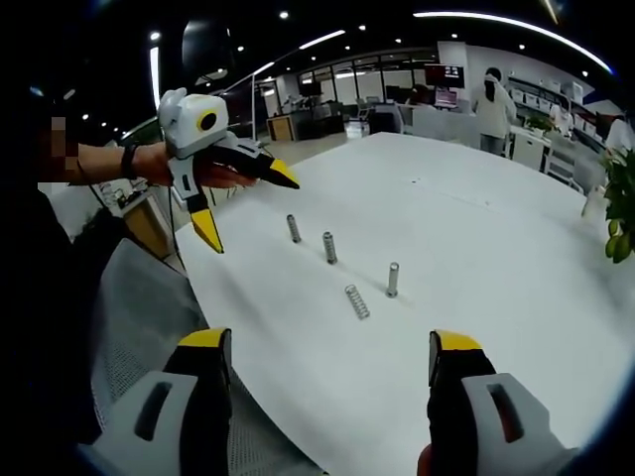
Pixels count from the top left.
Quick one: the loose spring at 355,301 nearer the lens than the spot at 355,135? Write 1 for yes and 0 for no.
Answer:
1
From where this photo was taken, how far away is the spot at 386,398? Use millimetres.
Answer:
173
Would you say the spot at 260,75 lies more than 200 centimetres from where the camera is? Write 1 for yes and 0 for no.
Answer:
1
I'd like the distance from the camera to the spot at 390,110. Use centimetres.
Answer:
396.8
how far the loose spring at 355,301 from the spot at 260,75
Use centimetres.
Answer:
672.0
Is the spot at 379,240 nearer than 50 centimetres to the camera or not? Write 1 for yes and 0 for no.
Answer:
1
